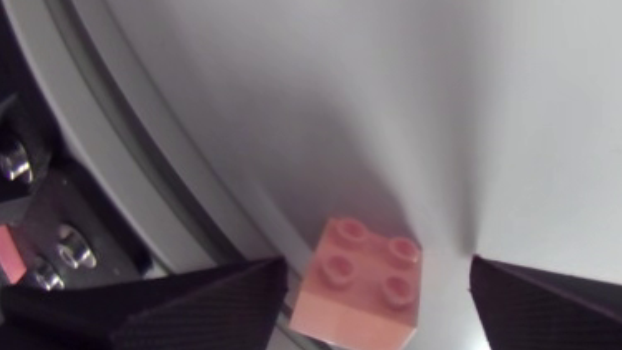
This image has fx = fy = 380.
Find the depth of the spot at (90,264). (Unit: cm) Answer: 9.2 cm
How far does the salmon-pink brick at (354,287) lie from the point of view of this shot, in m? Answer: 0.093 m
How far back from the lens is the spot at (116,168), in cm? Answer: 8.7 cm
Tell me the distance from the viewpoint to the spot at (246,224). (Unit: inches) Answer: 4.8 in
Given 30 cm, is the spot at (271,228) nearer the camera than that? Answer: yes
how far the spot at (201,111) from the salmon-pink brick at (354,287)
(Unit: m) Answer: 0.068 m
